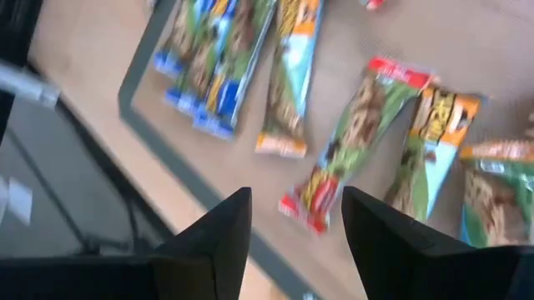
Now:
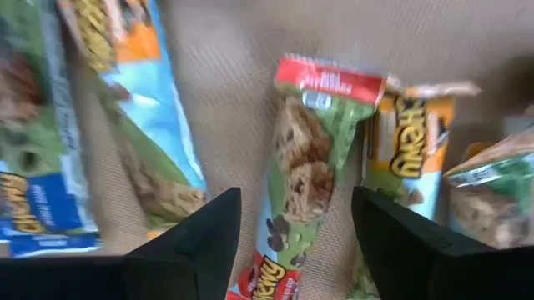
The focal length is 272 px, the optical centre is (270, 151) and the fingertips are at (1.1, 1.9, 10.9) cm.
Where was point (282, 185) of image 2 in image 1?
[346, 120]
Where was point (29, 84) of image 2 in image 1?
[249, 35]
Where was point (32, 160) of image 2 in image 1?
[232, 71]
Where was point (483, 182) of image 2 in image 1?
[493, 172]
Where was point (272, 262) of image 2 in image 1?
[322, 170]
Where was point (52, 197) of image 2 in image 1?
[229, 95]
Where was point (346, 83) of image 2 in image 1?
[408, 75]
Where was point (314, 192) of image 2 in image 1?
[363, 129]
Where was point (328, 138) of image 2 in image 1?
[382, 99]
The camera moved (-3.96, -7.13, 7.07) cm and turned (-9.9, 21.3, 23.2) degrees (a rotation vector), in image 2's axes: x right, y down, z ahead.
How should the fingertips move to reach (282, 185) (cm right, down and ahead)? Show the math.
In image 1: (346, 120)
Lens distortion: small
Corrected for the turn = (346, 120) rotated by (9.9, -21.3, -23.2) degrees = (218, 65)
Disparity in y = 65 - 185 = -120 px
Pixels from centre = 65 - 151 = -86 px
Depth = (focal length * move down - pixels from centre * move ahead) / disparity = (272 * (-7.13) - (-86) * 7.07) / (-120) = (-1939.36 - (-608.02)) / (-120) = -1331.34 / (-120) = 11.1 cm
Right of the camera = (x - centre x) * depth / focal length = (282 - 270) * 11.1 / 272 = 0.5 cm
Down from the camera = (y - centre y) * depth / focal length = (185 - 151) * 11.1 / 272 = 1.4 cm
From the fingertips = (right, down, depth) - fingertips = (0.5, 1.4, 11.1) - (1.1, 1.9, 10.9) = (-0.6, -0.5, 0.2) cm
Would closing now pinch that exact spot? yes
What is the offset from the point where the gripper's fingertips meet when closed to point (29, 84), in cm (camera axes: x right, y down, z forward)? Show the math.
In image 1: (249, 35)
Lens distortion: small
Corrected for the turn = (249, 35) rotated by (9.9, -21.3, -23.2) degrees = (64, -1)
Disparity in y = -1 - 84 = -85 px
Pixels from centre = -1 - 151 = -152 px
Depth = (focal length * move down - pixels from centre * move ahead) / disparity = (272 * (-7.13) - (-152) * 7.07) / (-85) = (-1939.36 - (-1074.64)) / (-85) = -864.72 / (-85) = 10.2 cm
Right of the camera ~ -9.2 cm
Down from the camera ~ -2.5 cm
From the fingertips = (right, down, depth) - fingertips = (-9.2, -2.5, 10.2) - (1.1, 1.9, 10.9) = (-10.3, -4.4, -0.7) cm
Would closing now pinch that exact spot? no
